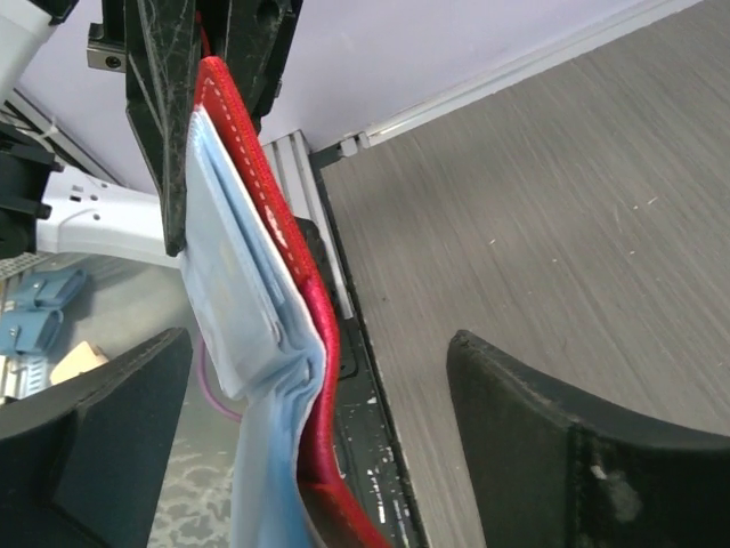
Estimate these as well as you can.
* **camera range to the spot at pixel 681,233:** 51.9 centimetres
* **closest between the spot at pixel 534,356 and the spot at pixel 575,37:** The spot at pixel 534,356
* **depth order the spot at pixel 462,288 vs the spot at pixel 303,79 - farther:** The spot at pixel 303,79
